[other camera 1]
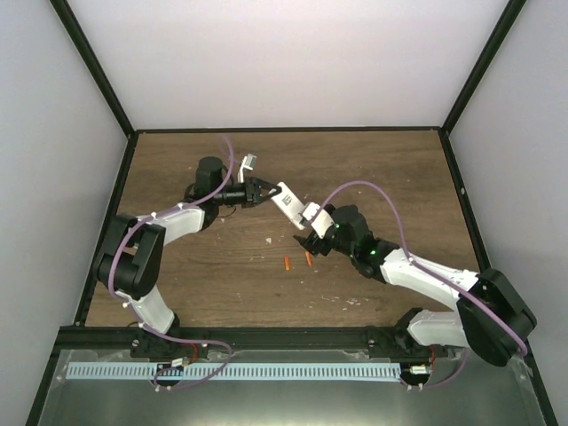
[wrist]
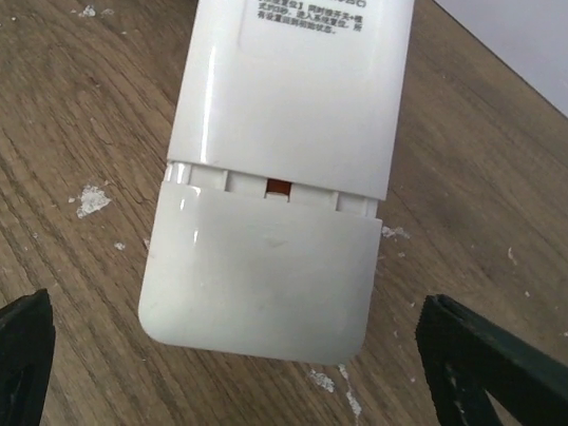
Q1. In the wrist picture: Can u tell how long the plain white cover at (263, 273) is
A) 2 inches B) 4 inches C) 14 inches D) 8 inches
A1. A

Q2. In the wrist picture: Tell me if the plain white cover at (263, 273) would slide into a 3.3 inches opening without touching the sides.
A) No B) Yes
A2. B

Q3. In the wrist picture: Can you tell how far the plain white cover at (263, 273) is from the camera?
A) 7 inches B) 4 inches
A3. B

